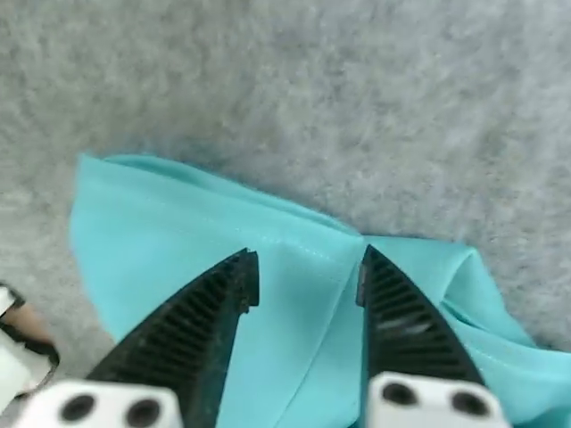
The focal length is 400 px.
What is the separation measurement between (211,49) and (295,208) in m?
0.060

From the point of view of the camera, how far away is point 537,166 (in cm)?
13.1

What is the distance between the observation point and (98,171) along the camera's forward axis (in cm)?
14.7

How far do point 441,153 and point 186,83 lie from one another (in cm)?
8.7

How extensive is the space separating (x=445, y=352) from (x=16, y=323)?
0.767 feet

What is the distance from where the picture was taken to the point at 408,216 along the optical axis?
0.148m

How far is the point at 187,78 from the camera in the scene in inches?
5.25

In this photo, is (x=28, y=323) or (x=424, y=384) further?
(x=28, y=323)

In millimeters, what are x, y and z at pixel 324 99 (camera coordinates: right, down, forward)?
(14, -35, 130)

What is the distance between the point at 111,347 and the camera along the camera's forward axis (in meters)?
0.223

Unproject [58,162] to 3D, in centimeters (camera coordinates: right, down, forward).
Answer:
(-8.7, -1.8, 16.0)

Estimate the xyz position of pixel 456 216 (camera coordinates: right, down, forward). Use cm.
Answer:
(6.3, 0.3, 14.5)

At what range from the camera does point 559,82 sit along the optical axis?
117 millimetres

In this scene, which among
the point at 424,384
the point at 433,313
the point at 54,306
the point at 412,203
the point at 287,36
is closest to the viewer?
the point at 424,384

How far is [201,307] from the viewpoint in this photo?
0.338 feet

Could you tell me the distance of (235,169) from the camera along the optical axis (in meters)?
0.148

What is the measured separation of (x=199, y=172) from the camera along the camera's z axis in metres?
0.147

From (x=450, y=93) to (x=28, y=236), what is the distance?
0.184m

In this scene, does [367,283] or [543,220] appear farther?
[543,220]

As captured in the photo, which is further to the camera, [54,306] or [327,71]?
[54,306]

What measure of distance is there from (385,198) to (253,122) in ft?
0.177

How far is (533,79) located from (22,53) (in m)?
0.163

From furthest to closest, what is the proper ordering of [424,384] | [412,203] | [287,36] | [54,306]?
[54,306] → [412,203] → [287,36] → [424,384]
